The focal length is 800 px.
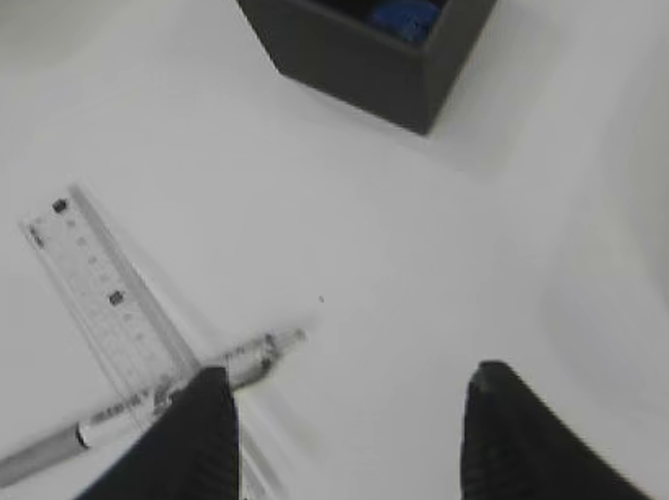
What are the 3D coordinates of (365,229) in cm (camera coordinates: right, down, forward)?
(1.3, -0.8, 33.0)

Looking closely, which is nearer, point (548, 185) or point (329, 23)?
point (329, 23)

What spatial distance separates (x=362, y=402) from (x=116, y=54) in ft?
0.61

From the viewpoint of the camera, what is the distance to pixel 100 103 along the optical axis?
1.159 feet

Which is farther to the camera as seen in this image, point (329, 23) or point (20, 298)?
point (20, 298)

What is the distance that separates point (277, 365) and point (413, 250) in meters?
0.07

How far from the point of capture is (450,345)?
1.049ft

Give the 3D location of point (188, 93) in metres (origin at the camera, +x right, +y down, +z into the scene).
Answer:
(-0.063, -0.068, 0.348)

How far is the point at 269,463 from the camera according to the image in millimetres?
325

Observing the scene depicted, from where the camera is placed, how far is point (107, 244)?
13.42 inches

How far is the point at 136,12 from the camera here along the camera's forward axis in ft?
1.17

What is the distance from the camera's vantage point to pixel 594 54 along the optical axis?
32.8cm

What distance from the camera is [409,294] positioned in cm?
32.4

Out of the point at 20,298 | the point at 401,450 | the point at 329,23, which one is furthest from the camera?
the point at 20,298

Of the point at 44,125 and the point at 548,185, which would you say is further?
the point at 44,125

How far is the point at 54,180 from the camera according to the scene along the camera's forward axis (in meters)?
0.35

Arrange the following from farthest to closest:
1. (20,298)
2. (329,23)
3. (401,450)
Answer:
(20,298), (401,450), (329,23)

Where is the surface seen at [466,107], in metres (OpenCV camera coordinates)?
(0.055, -0.060, 0.332)

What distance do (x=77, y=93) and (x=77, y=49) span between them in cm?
2.1

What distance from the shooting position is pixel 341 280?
329 millimetres

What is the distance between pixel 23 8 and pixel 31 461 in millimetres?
198

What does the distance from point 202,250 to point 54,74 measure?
106 mm

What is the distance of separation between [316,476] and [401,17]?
191 mm
